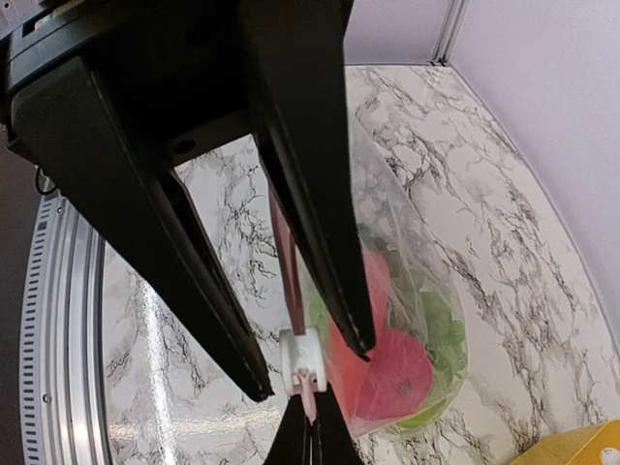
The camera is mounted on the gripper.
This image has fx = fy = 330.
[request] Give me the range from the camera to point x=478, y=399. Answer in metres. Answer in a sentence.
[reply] The estimated depth of point x=478, y=399 from the camera is 0.319 m.
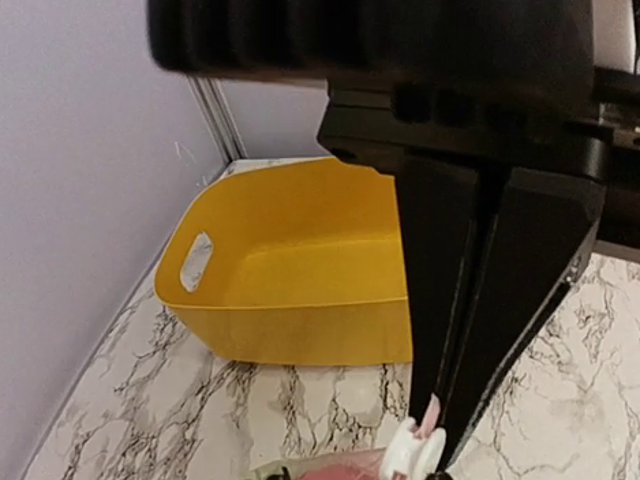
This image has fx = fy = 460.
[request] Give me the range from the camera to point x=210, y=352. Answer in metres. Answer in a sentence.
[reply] The estimated depth of point x=210, y=352 from the camera is 0.510 m.
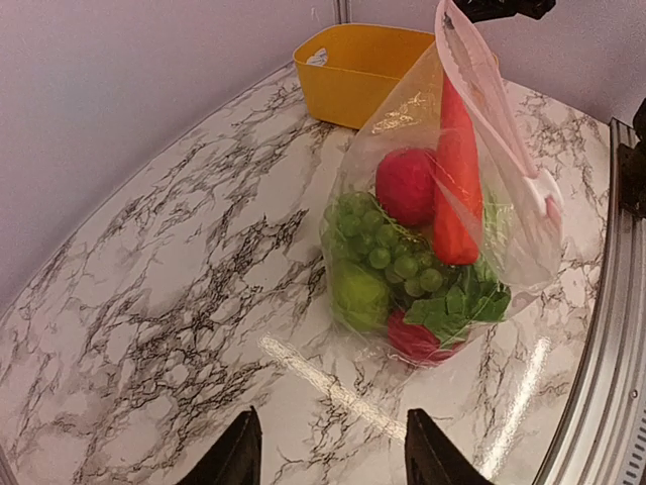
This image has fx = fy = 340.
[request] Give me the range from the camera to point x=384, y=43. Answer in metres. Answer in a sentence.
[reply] The estimated depth of point x=384, y=43 from the camera is 0.558 m.
